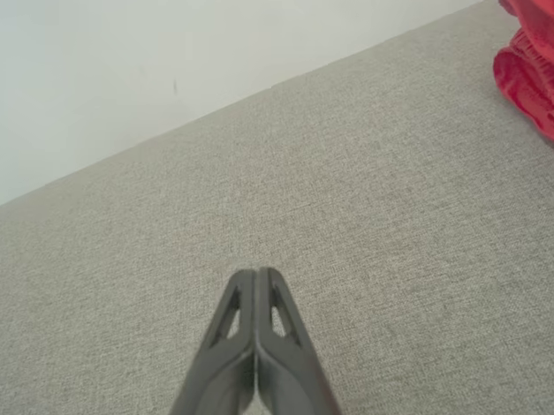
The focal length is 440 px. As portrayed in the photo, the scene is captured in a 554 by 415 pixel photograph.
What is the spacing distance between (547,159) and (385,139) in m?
0.090

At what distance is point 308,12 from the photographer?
58.7 cm

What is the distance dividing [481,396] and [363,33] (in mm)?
545

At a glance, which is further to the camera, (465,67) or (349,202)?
(465,67)

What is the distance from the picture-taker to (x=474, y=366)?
6.01 inches

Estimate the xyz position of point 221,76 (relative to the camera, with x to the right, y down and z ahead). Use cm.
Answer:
(-7.7, -17.9, 62.1)

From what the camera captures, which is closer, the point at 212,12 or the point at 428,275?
the point at 428,275

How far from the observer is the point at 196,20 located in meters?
0.584

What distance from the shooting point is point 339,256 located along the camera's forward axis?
0.693 feet

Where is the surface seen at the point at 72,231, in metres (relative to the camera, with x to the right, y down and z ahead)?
(-0.160, 0.019, 0.334)

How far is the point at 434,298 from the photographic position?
0.178m

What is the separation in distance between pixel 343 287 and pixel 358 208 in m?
0.052

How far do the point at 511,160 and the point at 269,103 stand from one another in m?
0.229

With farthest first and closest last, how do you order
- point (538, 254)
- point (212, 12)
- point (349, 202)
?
1. point (212, 12)
2. point (349, 202)
3. point (538, 254)

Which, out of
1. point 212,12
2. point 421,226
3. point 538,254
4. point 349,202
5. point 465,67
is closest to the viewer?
point 538,254

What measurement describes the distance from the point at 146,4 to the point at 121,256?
0.413 metres

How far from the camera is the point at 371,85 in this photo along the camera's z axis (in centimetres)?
34.8

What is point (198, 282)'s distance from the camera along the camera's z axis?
0.232 m

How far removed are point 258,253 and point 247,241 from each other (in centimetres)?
1.3

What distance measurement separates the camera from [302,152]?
0.298 m

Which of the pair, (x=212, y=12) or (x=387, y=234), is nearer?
(x=387, y=234)

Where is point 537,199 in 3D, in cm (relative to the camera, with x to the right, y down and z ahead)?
(11.8, -0.4, 19.7)

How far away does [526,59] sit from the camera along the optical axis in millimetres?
244
